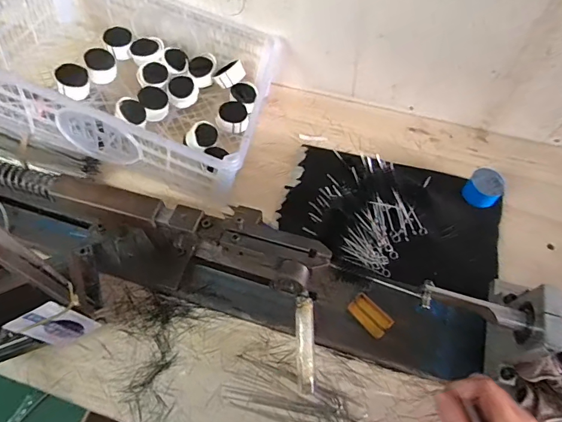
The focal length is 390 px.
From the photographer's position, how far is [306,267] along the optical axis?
39.3 centimetres

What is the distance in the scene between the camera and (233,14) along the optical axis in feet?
2.119

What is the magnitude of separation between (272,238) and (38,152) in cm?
41.4

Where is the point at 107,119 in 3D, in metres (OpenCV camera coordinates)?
(-0.228, -0.120, 0.516)

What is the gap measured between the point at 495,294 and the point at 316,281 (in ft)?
0.675

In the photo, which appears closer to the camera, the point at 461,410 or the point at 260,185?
the point at 461,410

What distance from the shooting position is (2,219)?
55.0cm

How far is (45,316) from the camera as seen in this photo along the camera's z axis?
397 mm

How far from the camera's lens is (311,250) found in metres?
0.405

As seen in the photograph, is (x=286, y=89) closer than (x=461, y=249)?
No

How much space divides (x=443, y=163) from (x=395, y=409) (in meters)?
0.392

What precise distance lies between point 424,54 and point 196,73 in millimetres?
374

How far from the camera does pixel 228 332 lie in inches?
20.53

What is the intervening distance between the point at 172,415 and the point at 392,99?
59.4cm

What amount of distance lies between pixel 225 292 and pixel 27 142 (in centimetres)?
37.2

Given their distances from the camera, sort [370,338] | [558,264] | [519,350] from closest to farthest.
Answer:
[519,350] → [370,338] → [558,264]

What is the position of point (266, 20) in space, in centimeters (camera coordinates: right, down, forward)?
(-2.4, -30.8, 64.3)

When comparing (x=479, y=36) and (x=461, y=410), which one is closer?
(x=461, y=410)

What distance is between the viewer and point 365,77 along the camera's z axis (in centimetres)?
67.5

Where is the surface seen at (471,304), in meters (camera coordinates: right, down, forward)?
(0.186, 0.091, 0.384)

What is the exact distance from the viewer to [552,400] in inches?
15.05

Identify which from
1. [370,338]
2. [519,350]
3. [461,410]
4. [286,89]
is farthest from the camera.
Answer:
[286,89]

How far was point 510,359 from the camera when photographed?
39.2 centimetres
